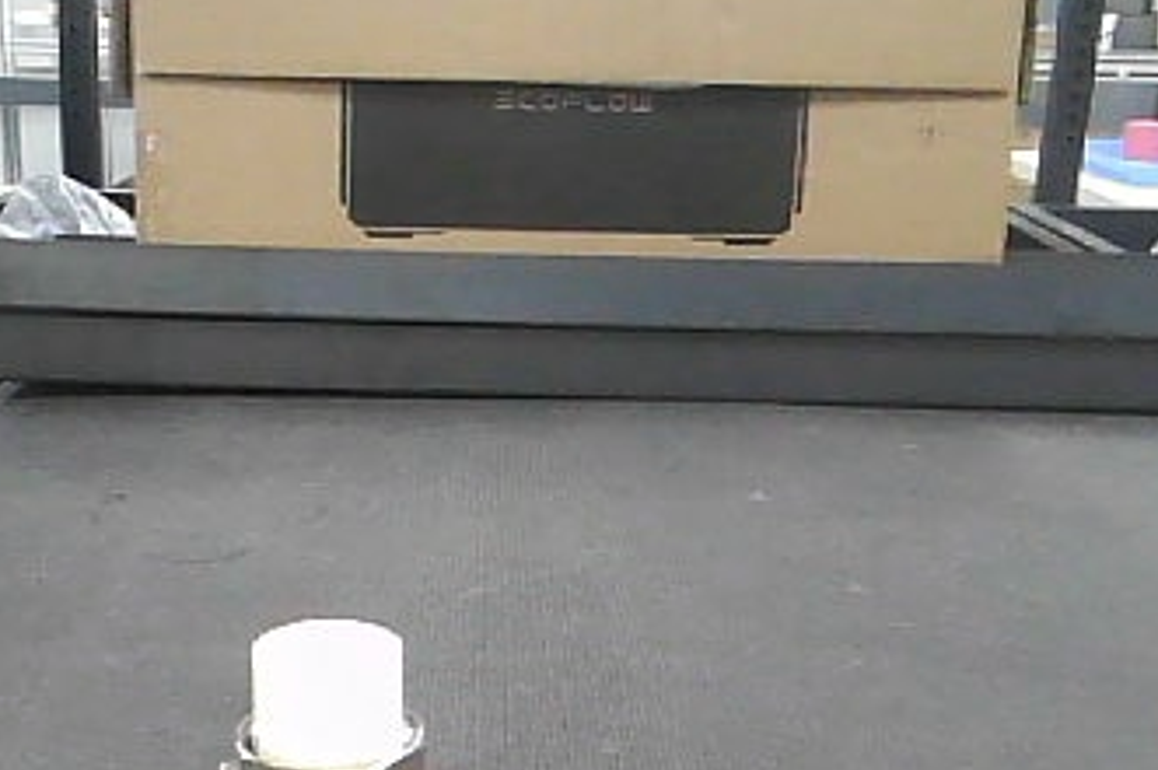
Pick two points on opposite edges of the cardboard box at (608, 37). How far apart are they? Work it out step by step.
Real size ≈ 44.9 cm
Opposite edges: (135, 31), (1020, 43)
Apparent size = √((1020 - 135)² + (43 - 31)²) = 885 px
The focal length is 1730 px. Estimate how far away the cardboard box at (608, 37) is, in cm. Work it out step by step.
Depth = focal length · real size / apparent size = 1730 · 44.9 / 885 = 87.8 cm
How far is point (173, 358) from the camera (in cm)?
91.6
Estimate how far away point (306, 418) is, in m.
0.88
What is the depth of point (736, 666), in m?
0.58
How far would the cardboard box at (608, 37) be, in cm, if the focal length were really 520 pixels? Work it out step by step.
Depth = focal length · real size / apparent size = 520 · 44.9 / 885 = 26.4 cm
